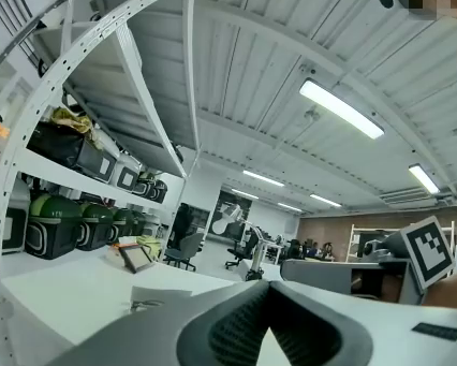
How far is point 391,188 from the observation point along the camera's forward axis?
109.80 inches

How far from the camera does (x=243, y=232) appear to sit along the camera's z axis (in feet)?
14.981

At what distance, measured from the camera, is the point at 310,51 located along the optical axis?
3.809 ft

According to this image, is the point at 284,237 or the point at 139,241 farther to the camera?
the point at 284,237

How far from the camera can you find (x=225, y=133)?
3556 millimetres

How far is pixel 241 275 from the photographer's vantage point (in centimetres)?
162.8

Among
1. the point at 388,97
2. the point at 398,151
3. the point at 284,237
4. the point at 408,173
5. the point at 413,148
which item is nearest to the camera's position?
the point at 388,97

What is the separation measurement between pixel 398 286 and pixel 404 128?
2488 mm

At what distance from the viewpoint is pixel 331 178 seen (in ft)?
11.854

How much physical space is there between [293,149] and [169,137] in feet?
7.444

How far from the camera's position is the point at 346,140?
2.265 m

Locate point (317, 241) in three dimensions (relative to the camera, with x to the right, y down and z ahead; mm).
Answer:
(2794, 1870, 4454)

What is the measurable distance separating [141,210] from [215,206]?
2834mm

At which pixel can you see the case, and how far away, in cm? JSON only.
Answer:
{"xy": [162, 297], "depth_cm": 36.8}

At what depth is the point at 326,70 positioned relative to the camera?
142.8 centimetres

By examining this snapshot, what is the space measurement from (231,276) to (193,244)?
1446 mm

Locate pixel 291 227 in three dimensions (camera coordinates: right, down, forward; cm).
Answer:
(189.8, 133.3, 448.9)
